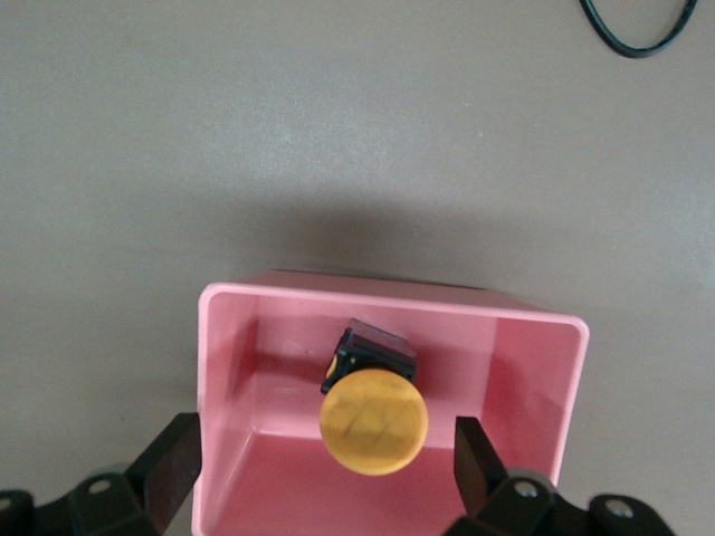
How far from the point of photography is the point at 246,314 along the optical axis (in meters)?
0.201

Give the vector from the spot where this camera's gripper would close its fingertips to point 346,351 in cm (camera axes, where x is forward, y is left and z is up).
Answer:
(1.9, -0.5, 2.5)

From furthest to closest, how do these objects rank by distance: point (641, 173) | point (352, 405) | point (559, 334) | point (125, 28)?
1. point (641, 173)
2. point (125, 28)
3. point (559, 334)
4. point (352, 405)

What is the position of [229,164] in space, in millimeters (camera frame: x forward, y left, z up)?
(212, 64, 52)

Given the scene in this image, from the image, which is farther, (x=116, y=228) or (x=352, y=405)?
(x=116, y=228)

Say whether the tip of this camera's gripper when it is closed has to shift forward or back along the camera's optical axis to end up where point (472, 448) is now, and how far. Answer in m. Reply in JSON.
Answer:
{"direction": "back", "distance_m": 0.039}

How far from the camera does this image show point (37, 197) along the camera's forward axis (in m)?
0.211

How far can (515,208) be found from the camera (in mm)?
222

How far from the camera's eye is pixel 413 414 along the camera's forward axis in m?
0.151

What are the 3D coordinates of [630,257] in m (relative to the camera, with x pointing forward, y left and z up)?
(0.230, -0.145, 0.007)

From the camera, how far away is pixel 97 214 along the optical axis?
8.41 inches

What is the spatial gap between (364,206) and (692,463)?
0.247 m

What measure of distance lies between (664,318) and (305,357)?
199 mm

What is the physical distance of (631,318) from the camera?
23.6 cm

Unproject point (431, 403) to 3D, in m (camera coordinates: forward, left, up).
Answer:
(0.239, -0.040, -0.074)

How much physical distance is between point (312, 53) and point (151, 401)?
198mm

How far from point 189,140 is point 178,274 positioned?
0.220 ft

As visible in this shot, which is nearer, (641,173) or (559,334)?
(559,334)

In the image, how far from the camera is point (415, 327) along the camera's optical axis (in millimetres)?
229

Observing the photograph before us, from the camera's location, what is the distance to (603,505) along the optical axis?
97 mm

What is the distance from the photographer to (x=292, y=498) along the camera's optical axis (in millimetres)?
199

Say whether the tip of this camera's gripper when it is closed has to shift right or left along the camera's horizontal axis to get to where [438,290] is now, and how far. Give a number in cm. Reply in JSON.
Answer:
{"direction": "right", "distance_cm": 4.7}

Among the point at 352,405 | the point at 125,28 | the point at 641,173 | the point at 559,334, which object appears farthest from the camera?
the point at 641,173

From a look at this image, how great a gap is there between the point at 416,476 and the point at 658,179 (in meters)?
0.200

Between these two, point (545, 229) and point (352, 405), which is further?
point (545, 229)

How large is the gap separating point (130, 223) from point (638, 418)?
29.9 centimetres

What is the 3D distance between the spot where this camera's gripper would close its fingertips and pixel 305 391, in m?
0.072
